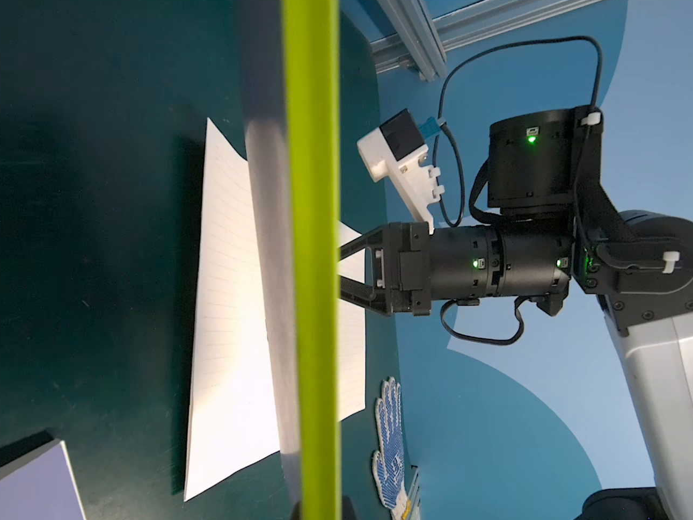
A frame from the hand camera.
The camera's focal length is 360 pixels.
Prompt: Quick one: depth of the surface at <362, 285> in millimetres? Digits only.
Response: 290

Prompt: How distant is the surface at <371, 478> from the surface at <665, 111> in millimetres? Digits only.
Response: 606

Prompt: Would you say the surface at <362, 456> is behind the surface at <665, 111>, depth-wise, from the camera's view?
Response: Nope.

Prompt: Tell which is farther away: the surface at <371, 478> or the surface at <263, 438>.
Response: surface at <371, 478>

Prompt: For this image, determine the depth of the surface at <562, 382>. Report lengths in millimetres. Digits only.
Response: 610

